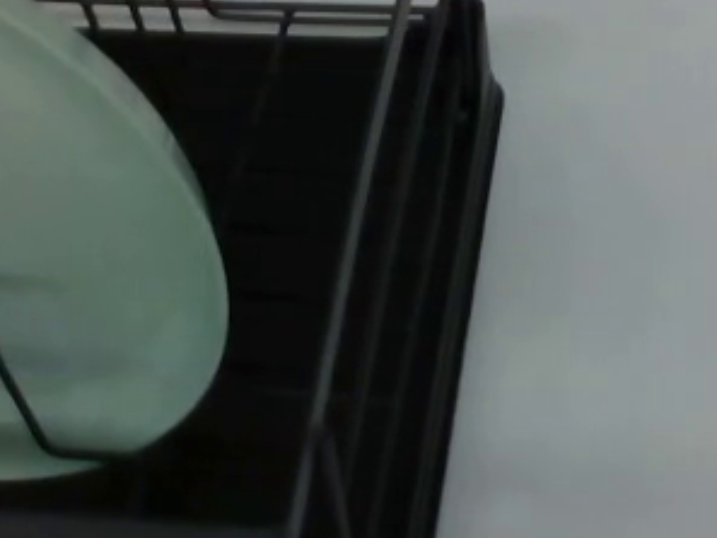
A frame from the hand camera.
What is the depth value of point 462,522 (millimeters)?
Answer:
That's 418 mm.
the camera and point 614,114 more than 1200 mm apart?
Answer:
No
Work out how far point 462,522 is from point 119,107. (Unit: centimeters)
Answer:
That's roughly 16.6 cm.
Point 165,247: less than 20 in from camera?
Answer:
Yes
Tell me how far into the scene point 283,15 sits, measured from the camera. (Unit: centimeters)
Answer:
About 55.2 cm from the camera.
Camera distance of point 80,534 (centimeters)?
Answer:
28.6 cm.
